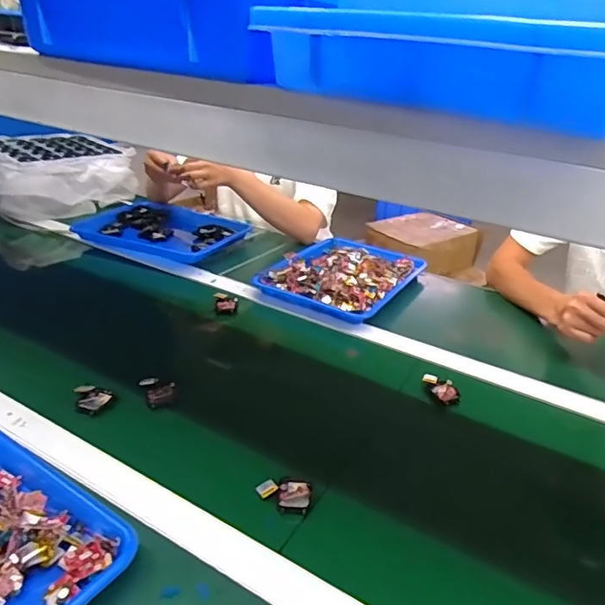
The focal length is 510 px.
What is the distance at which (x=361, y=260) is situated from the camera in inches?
41.10

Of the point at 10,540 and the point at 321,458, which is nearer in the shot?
the point at 10,540

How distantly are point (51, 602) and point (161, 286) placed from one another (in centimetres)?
85.6

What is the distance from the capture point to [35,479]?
0.569 m

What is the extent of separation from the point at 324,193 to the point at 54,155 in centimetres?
66.5

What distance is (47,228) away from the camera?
115.6 cm

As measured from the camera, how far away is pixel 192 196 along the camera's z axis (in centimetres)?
168.1

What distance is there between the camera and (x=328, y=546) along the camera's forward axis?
53.2 centimetres

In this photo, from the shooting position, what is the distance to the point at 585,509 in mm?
998

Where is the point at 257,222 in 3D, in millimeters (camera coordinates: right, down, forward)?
(-113, -206, 1316)

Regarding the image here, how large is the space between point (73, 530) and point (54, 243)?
35.19 inches

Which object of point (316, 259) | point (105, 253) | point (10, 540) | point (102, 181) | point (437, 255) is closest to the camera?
point (10, 540)

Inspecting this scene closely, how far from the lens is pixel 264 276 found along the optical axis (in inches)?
37.69

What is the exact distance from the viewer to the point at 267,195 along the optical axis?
1.118 meters

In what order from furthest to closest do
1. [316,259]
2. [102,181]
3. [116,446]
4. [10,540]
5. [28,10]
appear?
1. [102,181]
2. [316,259]
3. [116,446]
4. [10,540]
5. [28,10]

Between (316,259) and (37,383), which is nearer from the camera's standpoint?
(316,259)

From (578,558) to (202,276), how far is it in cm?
90.7

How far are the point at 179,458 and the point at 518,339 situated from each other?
0.656 meters

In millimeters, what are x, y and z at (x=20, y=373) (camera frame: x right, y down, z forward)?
(-612, 153, 1178)

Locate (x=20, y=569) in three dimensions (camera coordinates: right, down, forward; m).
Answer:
(-0.238, 0.225, 0.466)

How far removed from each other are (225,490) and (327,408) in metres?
0.699

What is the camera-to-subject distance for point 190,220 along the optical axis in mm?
1228
